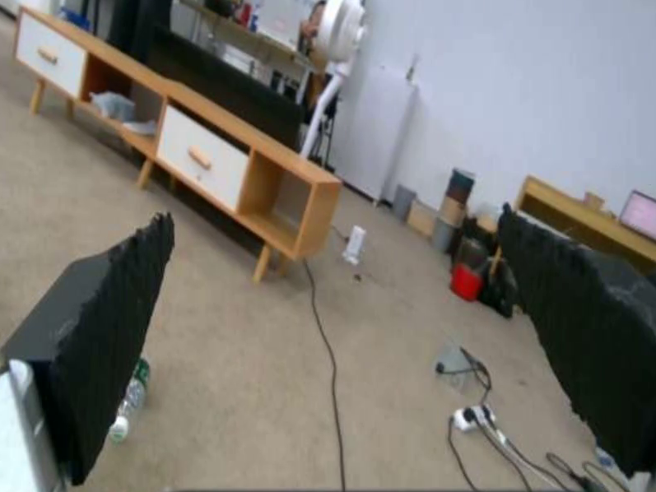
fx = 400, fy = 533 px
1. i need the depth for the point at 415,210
415.3 centimetres
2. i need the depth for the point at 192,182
165.9 centimetres
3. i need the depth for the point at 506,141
409.4 centimetres
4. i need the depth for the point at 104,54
178.0 centimetres
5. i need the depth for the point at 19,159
148.3 centimetres
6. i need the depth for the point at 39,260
107.5 centimetres
